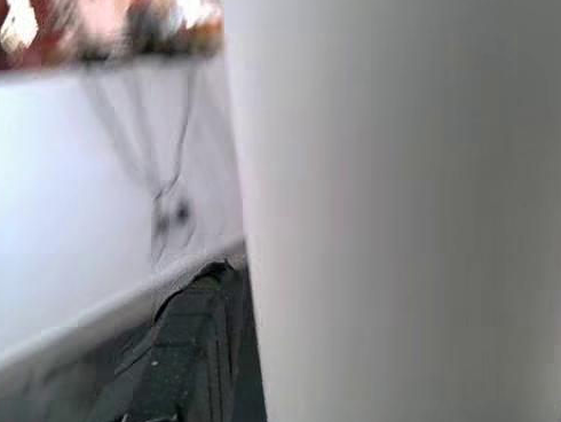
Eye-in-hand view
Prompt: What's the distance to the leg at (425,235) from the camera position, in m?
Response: Around 0.046m.

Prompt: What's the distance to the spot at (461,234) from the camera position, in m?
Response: Around 0.046m.

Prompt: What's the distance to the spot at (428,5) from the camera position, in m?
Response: Around 0.040m.

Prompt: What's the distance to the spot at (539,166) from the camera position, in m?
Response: Around 0.044m.

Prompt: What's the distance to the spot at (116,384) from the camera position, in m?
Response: Around 0.065m.

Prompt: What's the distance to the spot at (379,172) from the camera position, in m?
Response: Around 0.044m.

